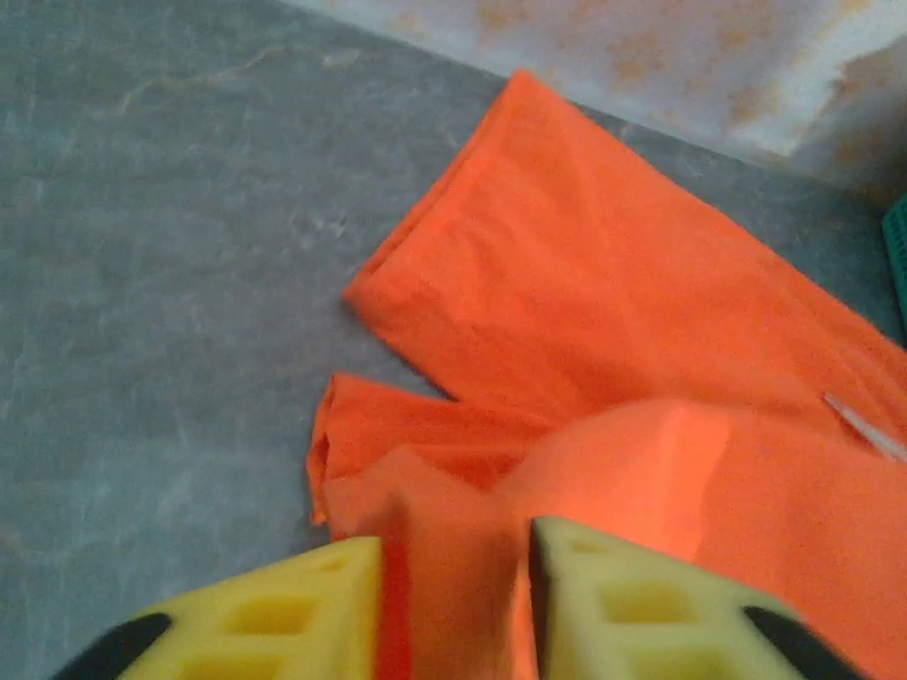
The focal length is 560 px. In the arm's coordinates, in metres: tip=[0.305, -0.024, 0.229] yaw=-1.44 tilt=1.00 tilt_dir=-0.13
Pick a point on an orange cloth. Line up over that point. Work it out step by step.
Orange cloth: at (634, 361)
Spot straight below the gripper: (300, 611)
Offset right in the image ≈ 0.205 m
Offset up in the image ≈ 0.159 m
Image right, in the arm's axes = (cos(yaw), sin(yaw)) = (cos(-1.44), sin(-1.44)) = (0.130, -0.991)
Image up, in the arm's axes = (-sin(yaw), cos(yaw)) = (0.991, 0.130)
Move = offset right × image right + offset up × image up = 0.205 × (0.130, -0.991) + 0.159 × (0.991, 0.130) = (0.184, -0.182) m
Goal = tip + move = (0.305, -0.024) + (0.184, -0.182) = (0.489, -0.206) m
Length of the move = √(0.184² + (-0.182)²) = 0.259 m
Lined up before the move (within 0.02 m)? 0.259 ≥ 0.02, so no
